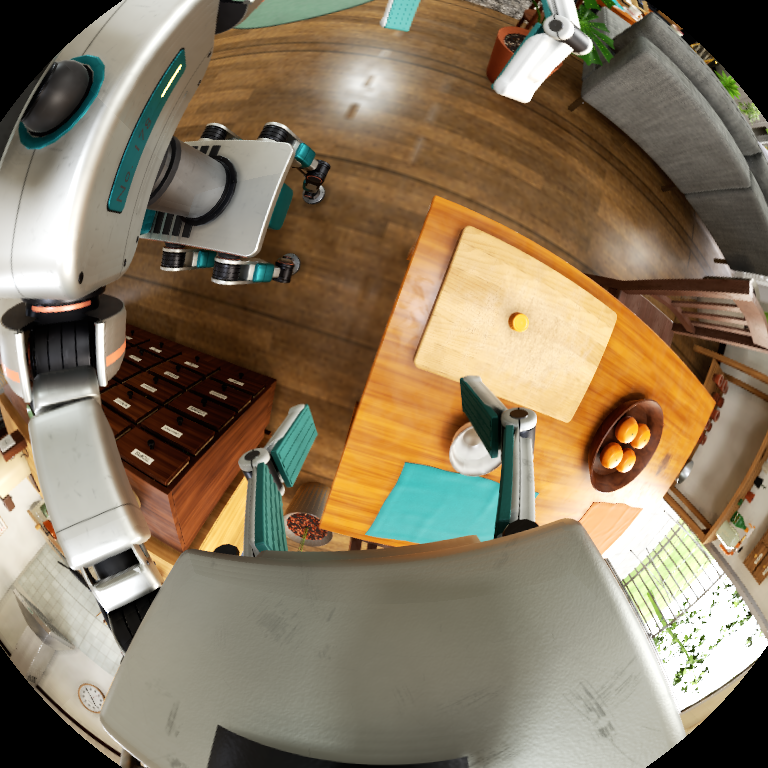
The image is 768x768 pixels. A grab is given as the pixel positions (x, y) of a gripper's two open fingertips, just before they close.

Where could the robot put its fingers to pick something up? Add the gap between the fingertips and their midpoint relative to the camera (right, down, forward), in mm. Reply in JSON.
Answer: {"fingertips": [[512, 335], [520, 306]], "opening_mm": 51, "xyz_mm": [219, -104, 420]}

